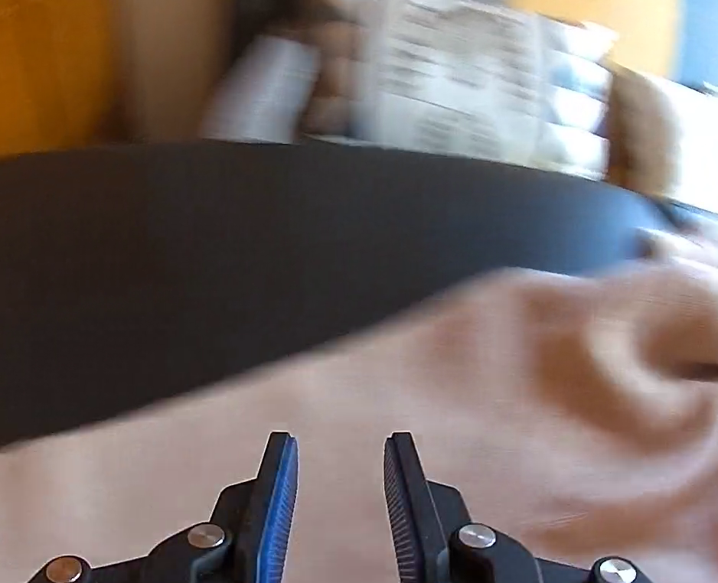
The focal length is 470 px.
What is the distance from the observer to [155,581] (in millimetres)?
59

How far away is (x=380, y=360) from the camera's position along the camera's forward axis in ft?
0.883

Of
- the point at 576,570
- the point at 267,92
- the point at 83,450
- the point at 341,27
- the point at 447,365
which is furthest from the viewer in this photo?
the point at 341,27

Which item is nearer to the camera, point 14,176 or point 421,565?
point 421,565

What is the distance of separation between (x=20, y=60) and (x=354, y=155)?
0.754 m

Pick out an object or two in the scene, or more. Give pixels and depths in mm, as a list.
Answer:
- sweater (503, 435): 231 mm

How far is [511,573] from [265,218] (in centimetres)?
32.5

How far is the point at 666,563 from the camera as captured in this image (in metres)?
0.176

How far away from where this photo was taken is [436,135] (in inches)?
29.60

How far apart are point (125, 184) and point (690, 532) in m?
0.496

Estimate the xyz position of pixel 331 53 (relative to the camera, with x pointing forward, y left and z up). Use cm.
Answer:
(72.6, 4.2, 40.3)

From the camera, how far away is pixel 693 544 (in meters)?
0.180

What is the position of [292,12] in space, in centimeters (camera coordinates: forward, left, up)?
(80.7, 12.4, 55.2)

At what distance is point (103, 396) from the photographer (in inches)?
9.34

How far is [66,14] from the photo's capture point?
759mm

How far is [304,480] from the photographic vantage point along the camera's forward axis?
0.216 m

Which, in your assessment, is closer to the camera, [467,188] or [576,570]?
[576,570]

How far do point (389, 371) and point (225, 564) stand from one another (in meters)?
0.199
